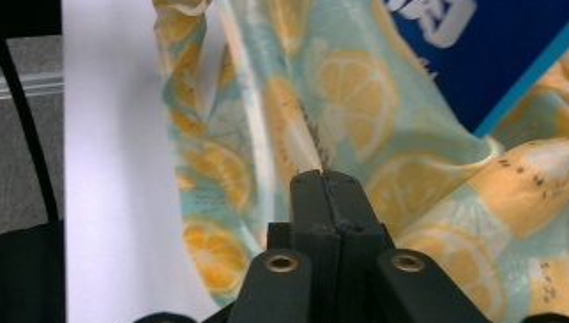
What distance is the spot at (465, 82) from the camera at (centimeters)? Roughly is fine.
10 cm.
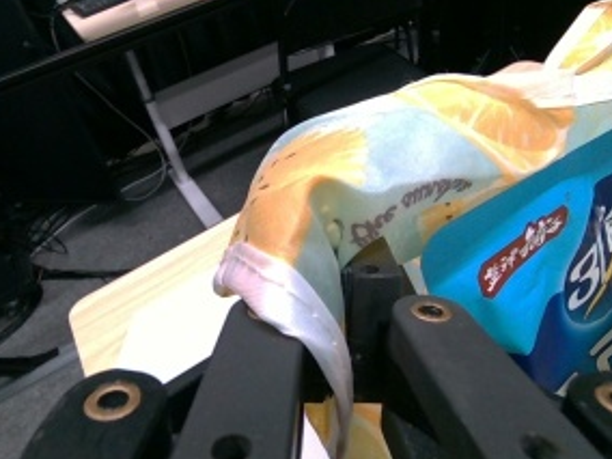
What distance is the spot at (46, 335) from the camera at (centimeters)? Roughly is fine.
143 cm.
